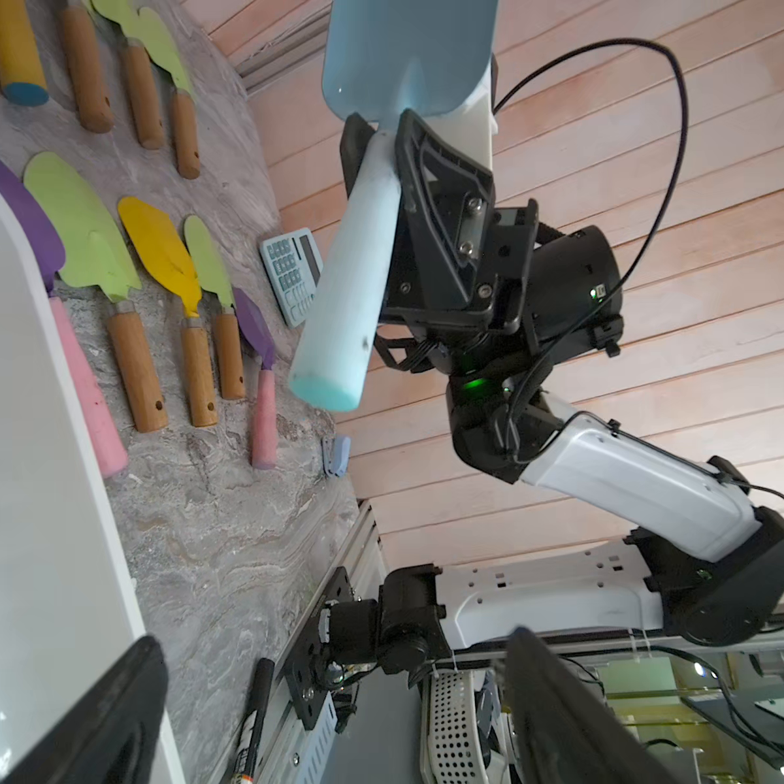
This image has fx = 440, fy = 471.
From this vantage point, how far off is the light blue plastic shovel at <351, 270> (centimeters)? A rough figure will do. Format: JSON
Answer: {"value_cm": 15}
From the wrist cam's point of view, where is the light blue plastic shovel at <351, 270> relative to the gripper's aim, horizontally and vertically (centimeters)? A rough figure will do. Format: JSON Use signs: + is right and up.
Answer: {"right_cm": 1, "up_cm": 6}
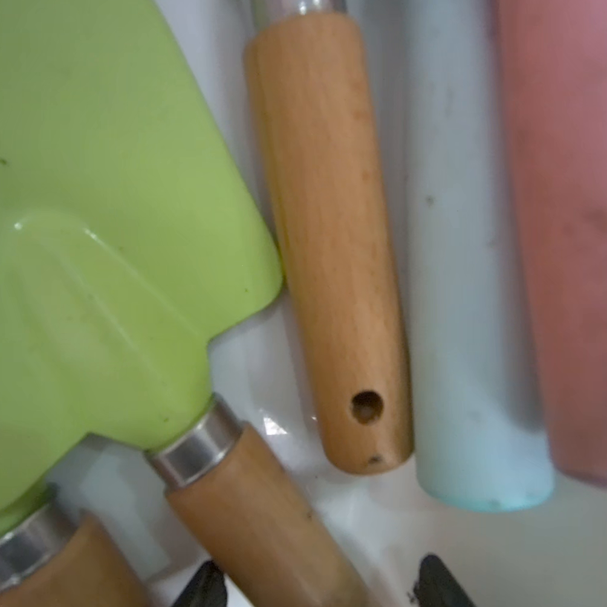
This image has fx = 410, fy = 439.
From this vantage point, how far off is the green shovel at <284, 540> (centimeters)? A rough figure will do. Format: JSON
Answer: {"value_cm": 9}
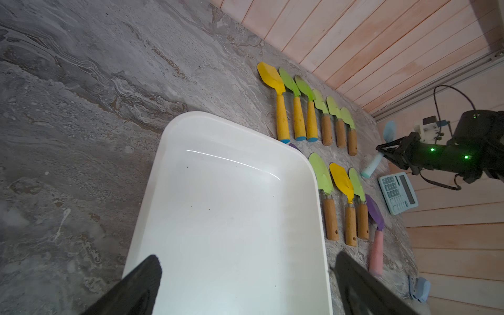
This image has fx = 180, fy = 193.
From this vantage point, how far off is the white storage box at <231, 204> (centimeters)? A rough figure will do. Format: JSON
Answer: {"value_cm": 27}
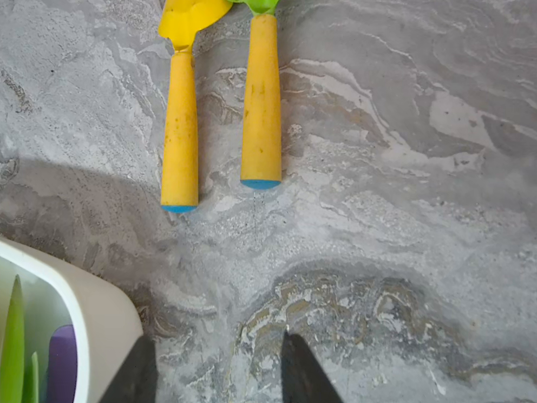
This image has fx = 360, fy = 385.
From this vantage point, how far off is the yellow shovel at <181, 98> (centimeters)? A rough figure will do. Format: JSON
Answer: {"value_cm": 25}
